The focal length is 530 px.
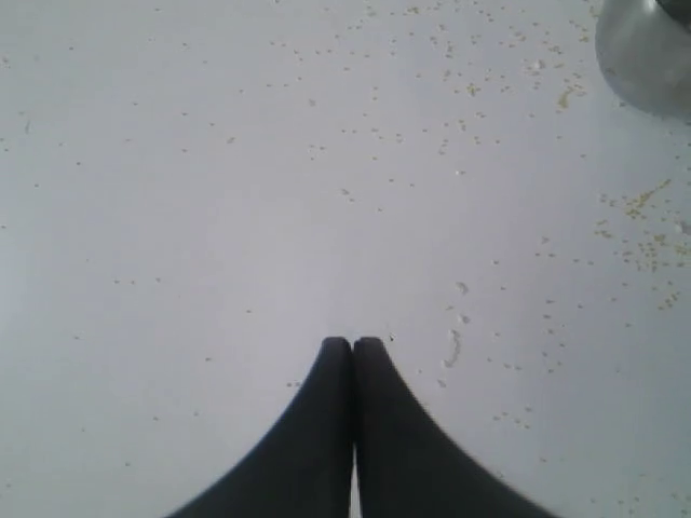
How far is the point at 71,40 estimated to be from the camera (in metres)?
0.339

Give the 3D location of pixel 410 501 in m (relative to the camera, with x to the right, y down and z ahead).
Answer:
(0.008, 0.030, 0.061)

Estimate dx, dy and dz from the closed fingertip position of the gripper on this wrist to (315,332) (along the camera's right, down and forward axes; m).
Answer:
(-0.016, 0.019, 0.155)

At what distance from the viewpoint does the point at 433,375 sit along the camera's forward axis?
0.852ft

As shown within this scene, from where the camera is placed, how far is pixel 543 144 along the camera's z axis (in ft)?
0.882

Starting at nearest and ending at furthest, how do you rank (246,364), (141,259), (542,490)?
(542,490) → (246,364) → (141,259)

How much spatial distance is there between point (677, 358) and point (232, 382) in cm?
21.2

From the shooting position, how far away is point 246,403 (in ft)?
0.901

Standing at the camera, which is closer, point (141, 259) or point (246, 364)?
point (246, 364)

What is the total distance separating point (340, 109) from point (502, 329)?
5.67 inches

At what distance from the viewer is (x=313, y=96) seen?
0.980ft

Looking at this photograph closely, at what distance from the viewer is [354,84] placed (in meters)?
0.295

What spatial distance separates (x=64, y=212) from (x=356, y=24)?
7.97 inches

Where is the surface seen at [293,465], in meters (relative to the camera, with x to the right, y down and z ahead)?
(-0.007, 0.030, 0.070)

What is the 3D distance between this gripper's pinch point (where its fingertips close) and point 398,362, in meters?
0.150

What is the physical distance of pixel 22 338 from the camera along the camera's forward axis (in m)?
0.306

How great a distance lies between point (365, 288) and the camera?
0.273 metres

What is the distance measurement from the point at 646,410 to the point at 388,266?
132 mm

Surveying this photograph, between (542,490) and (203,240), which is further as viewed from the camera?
(203,240)

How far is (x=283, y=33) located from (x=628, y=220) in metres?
0.210

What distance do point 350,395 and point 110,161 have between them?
275mm

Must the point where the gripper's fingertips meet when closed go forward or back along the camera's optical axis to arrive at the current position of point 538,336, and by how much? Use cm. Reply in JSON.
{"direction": "forward", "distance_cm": 13.4}

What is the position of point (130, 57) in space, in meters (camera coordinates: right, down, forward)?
(-0.131, -0.109, 0.328)

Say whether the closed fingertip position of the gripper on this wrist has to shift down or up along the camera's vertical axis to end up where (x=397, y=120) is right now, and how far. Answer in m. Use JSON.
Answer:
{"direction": "up", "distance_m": 0.094}

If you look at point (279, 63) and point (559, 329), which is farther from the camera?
point (279, 63)

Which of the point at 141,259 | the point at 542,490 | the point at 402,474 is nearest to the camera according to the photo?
the point at 402,474

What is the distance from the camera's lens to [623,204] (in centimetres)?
25.6
